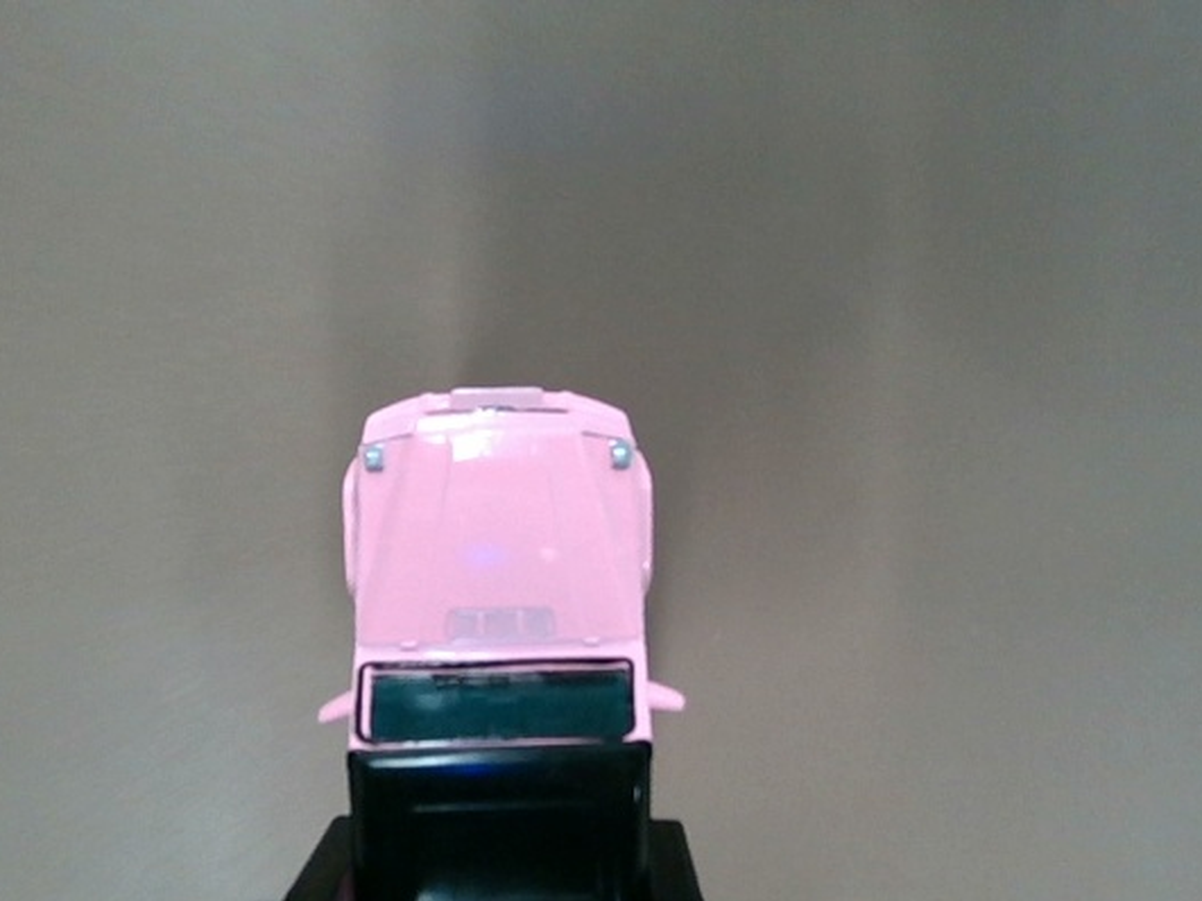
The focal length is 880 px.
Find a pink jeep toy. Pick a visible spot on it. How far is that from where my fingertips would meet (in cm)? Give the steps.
Where the fingertips would meet: pixel (511, 865), depth ≈ 16.4 cm
Pink jeep toy: pixel (496, 503), depth ≈ 13.9 cm
Forward = object depth - fingertip depth = 13.9 - 16.4 = -2.5 cm
Right of the fingertips ≈ -0.1 cm
Down from the fingertips ≈ -6.7 cm
Distance = √(forward² + right² + down²) = √((-2.5)² + (-0.1)² + (-6.7)²) = 7.2 cm
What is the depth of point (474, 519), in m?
0.138
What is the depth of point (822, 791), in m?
0.256
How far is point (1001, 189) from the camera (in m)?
0.243
